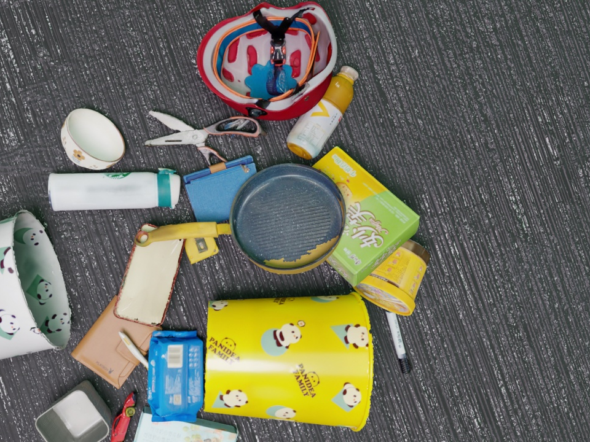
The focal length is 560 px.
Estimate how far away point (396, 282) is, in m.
0.985
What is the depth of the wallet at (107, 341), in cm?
100.1
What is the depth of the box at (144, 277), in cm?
97.6
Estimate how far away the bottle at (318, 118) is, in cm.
106.2
